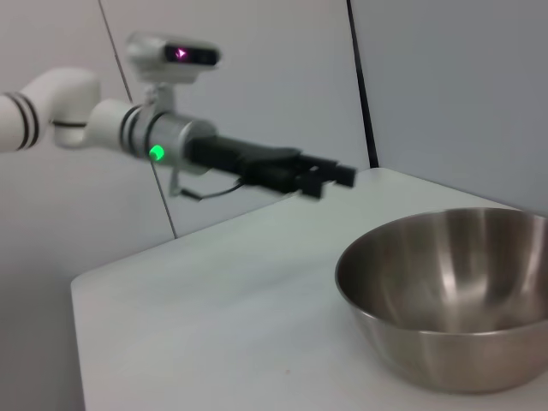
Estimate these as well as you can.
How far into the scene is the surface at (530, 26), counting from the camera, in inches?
23.6

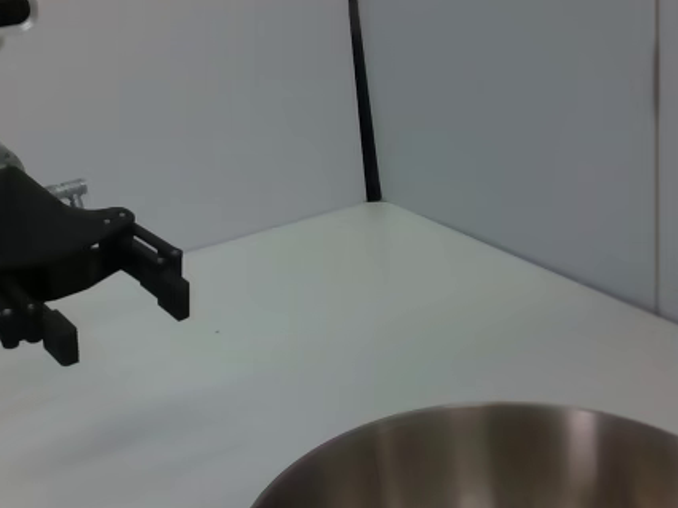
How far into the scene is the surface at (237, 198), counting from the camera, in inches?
39.7

